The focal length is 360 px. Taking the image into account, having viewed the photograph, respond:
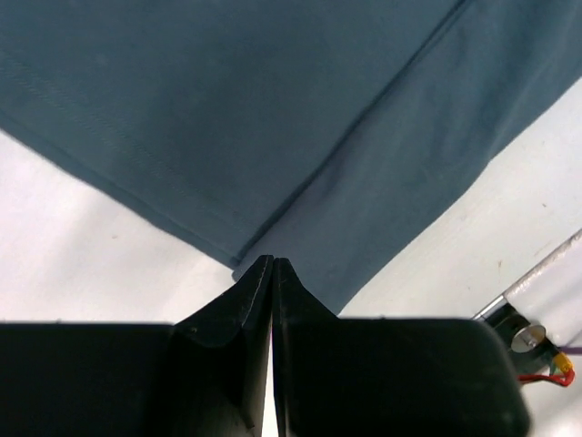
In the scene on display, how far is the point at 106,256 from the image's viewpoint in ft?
0.624

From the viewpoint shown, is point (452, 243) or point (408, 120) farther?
point (452, 243)

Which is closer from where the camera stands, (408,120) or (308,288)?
(408,120)

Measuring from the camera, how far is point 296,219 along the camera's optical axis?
0.645 feet

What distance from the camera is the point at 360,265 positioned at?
22.1 centimetres

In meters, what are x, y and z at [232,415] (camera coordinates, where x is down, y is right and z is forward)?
(0.040, -0.012, 0.074)

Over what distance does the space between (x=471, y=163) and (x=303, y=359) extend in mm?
189

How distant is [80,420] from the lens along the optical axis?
2.9 cm

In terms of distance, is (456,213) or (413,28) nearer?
(413,28)

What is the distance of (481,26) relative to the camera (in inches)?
6.27

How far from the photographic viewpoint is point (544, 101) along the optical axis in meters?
0.185

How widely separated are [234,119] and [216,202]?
4.4 cm

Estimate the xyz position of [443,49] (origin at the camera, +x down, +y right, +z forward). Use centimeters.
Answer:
(-8.0, 7.2, 16.2)

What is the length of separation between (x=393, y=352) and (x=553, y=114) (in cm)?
22.3

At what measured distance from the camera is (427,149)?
184 mm

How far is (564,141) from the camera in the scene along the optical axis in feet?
0.664

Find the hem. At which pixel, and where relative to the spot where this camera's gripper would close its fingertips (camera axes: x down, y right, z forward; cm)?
(202, 228), offset (-1.5, -4.0, 4.2)

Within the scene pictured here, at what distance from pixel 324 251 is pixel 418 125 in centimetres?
8.6
